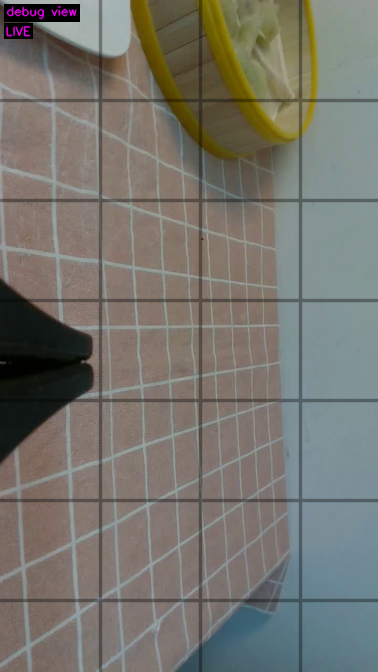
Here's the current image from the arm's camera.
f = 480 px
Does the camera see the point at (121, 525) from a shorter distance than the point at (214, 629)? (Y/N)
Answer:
Y
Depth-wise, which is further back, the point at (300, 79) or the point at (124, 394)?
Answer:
The point at (300, 79)
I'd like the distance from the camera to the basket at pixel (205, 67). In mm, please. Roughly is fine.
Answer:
391 mm
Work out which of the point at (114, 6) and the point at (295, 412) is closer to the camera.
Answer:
The point at (114, 6)
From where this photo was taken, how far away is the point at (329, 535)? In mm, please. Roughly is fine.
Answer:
574 mm
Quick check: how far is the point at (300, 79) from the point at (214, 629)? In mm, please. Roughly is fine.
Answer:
594 mm
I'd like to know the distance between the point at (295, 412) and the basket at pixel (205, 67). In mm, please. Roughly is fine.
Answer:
394 mm
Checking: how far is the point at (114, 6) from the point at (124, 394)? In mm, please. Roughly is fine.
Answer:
282 mm
